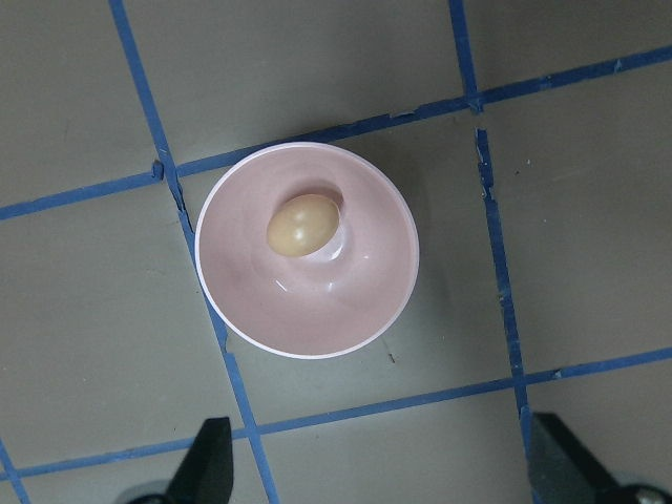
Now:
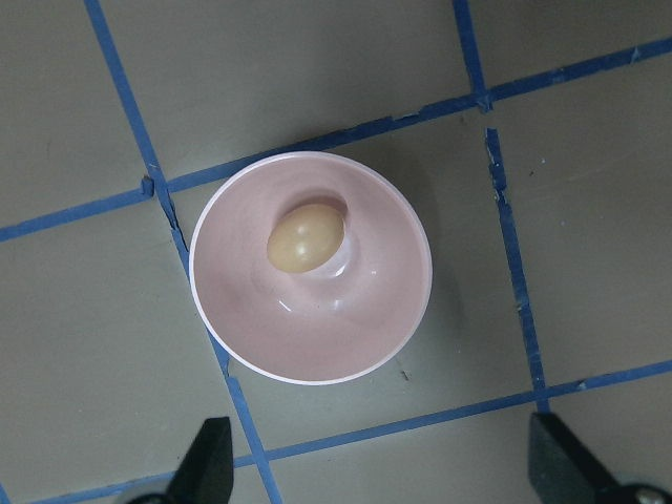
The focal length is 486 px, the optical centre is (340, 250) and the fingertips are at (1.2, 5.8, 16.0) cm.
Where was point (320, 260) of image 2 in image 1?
[316, 245]
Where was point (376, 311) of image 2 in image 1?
[366, 294]
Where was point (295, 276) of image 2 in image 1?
[292, 260]
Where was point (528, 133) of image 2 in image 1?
[516, 135]
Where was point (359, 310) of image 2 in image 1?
[351, 292]
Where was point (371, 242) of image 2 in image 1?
[364, 230]
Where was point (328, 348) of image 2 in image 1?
[320, 326]
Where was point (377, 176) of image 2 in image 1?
[372, 168]
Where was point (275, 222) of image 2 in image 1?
[275, 208]
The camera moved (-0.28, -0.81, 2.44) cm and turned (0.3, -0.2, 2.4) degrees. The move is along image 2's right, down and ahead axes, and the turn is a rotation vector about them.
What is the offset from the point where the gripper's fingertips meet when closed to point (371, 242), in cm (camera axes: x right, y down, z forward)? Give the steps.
Same point in image 1: (364, 230)
Lens distortion: small
Without the rotation = (364, 230) rotated by (-0.3, 0.2, -2.4) degrees = (365, 232)
Disparity in y = 232 - 242 = -10 px
Pixels from centre = 232 - 250 = -18 px
Depth = (focal length * move down - pixels from centre * move ahead) / disparity = (486 * (-0.81) - (-18) * 2.44) / (-10) = (-393.66 - (-43.92)) / (-10) = -349.74 / (-10) = 35.0 cm
Right of the camera = (x - centre x) * depth / focal length = (371 - 340) * 35.0 / 486 = 2.2 cm
Down from the camera = (y - centre y) * depth / focal length = (242 - 250) * 35.0 / 486 = -0.6 cm
From the fingertips = (right, down, depth) - fingertips = (2.2, -0.6, 35.0) - (1.2, 5.8, 16.0) = (1.0, -6.4, 19.0) cm
Between the fingers? no
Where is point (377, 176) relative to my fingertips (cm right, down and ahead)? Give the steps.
Same point in image 1: (372, 168)
Lens distortion: small
Without the rotation = (372, 168) rotated by (-0.3, 0.2, -2.4) degrees = (370, 169)
Disparity in x = 370 - 377 = -7 px, too small to triangulate
Depth ≈ 28.5 cm
Right of the camera = (x - centre x) * depth / focal length = (377 - 340) * 28.5 / 486 = 2.2 cm
Down from the camera = (y - centre y) * depth / focal length = (176 - 250) * 28.5 / 486 = -4.3 cm
From the fingertips = (right, down, depth) - fingertips = (2.2, -4.3, 28.5) - (1.2, 5.8, 16.0) = (1.0, -10.1, 12.5) cm
Between the fingers? no
